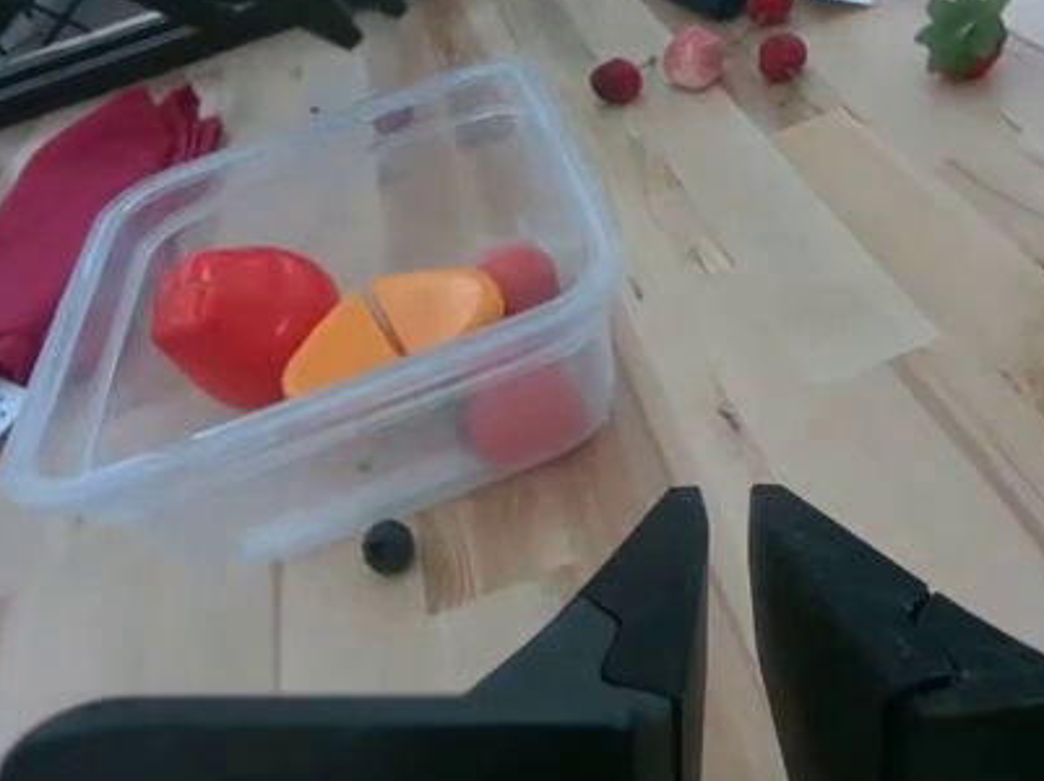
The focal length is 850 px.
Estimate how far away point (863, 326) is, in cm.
28.0
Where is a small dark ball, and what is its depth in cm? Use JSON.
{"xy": [391, 548], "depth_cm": 24.8}
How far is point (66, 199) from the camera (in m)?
0.468
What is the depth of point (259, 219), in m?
0.333
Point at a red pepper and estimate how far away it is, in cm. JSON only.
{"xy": [240, 303], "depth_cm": 27.9}
